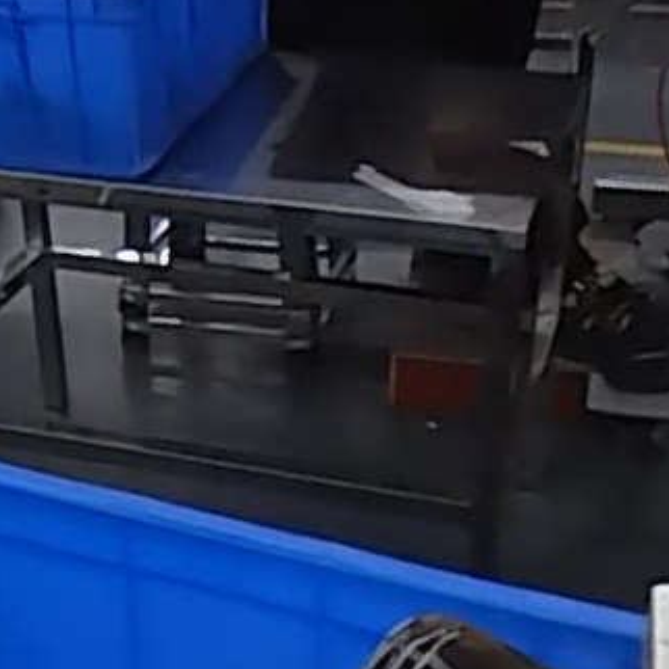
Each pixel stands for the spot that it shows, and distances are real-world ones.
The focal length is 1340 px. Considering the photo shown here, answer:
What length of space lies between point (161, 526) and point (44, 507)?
0.069m

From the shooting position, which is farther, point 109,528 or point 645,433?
point 645,433

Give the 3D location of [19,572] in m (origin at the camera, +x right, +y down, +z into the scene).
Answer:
(-0.177, 0.134, 0.740)

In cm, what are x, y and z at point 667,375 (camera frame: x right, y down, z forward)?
(47.7, 5.9, 194.3)

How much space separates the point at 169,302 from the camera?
2211 mm

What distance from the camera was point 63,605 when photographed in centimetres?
74.7

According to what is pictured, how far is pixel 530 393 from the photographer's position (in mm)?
2025

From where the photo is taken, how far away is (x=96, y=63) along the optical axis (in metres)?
1.277

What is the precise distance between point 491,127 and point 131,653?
2.936ft

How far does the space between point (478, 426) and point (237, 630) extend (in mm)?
1414

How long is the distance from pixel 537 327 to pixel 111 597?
122.3 centimetres

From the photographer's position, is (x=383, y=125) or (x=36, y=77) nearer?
(x=36, y=77)

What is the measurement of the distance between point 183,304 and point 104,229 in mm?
296

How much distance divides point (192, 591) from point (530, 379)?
4.435ft

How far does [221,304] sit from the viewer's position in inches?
86.92

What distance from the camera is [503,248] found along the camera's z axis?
1.265 metres

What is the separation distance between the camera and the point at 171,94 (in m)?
1.310

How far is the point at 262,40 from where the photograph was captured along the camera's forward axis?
5.668ft

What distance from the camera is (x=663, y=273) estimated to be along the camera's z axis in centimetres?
263.1

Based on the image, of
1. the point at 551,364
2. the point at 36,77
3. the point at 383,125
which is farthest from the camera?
the point at 551,364

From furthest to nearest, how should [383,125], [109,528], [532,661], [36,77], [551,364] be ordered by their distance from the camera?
1. [551,364]
2. [383,125]
3. [36,77]
4. [109,528]
5. [532,661]

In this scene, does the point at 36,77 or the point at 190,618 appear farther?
the point at 36,77

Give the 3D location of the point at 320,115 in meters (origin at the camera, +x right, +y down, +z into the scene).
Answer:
(-0.017, -0.255, 1.578)
